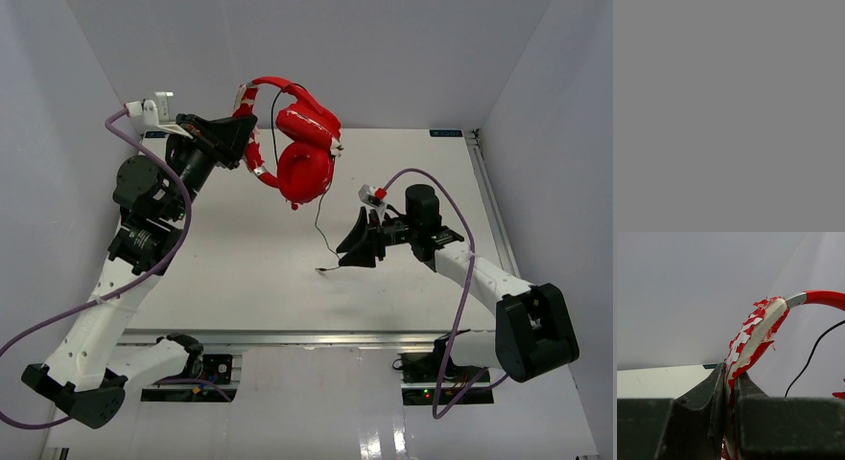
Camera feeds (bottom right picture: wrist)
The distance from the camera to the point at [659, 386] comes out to 29.5 in.
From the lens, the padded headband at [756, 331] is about 4.4 in away.
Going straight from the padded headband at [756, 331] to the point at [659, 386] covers 28.6 in.
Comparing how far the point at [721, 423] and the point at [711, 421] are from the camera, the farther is the point at [721, 423].
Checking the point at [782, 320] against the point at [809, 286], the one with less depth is the point at [782, 320].
